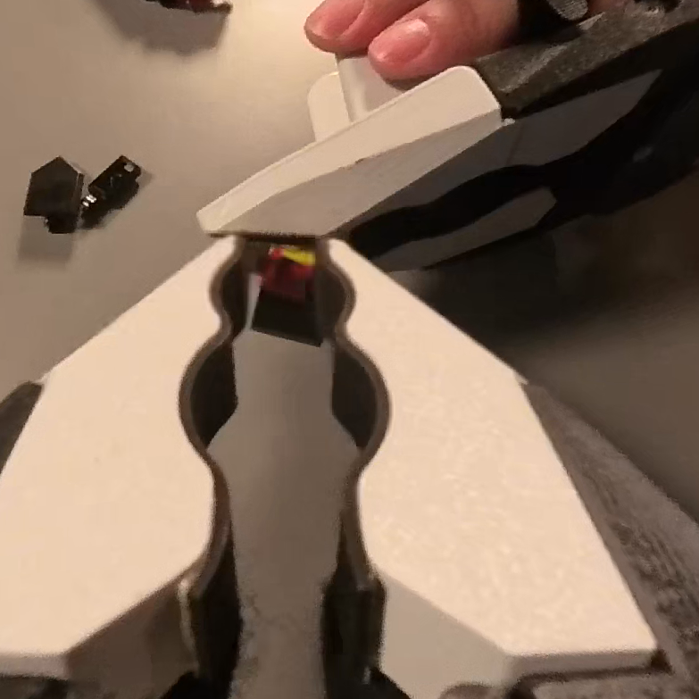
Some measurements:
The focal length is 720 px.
### Please determine whether the spot at (534, 506) is closer to the camera than the spot at (122, 228).
yes

### Which is further off, the spot at (379, 133) or the spot at (93, 490)?
the spot at (379, 133)

### Need the closer of the spot at (502, 198) and the spot at (445, 619) to the camera.
the spot at (445, 619)

